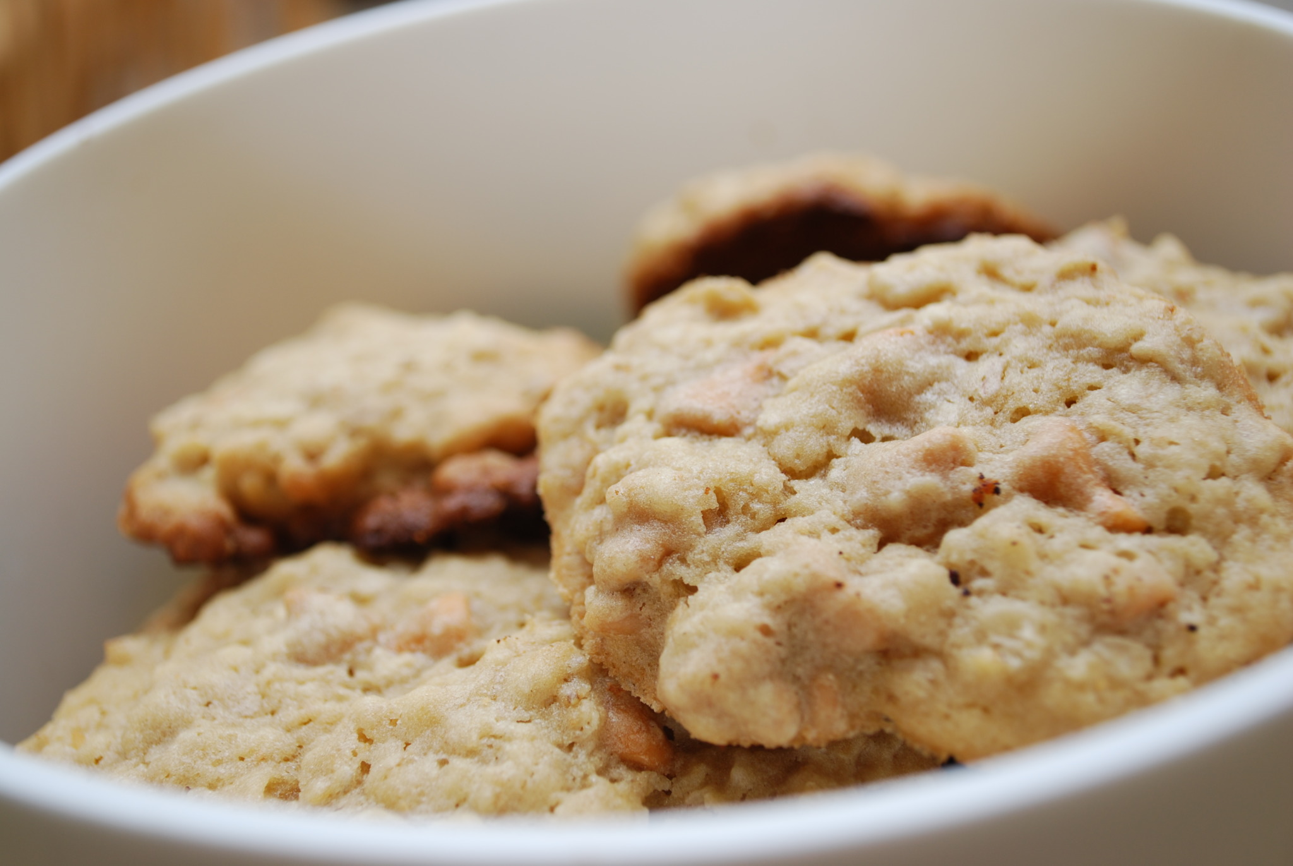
Length of the cookie @ (408, 700)? In centimeters, please.
Roughly 6.8 cm.

